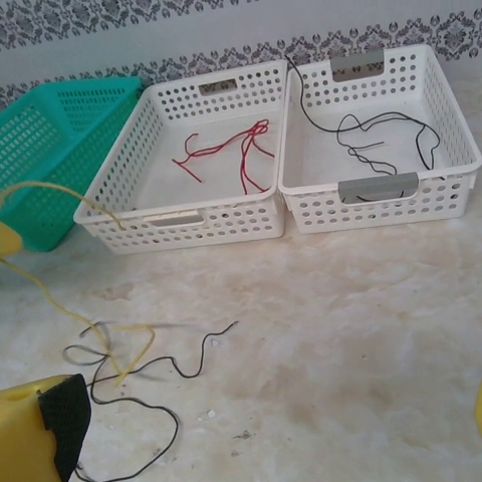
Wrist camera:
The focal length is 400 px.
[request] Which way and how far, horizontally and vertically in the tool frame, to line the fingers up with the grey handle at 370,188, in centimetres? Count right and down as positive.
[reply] [9.3, 5.1]
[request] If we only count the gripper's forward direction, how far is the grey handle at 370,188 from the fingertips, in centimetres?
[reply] 31.9
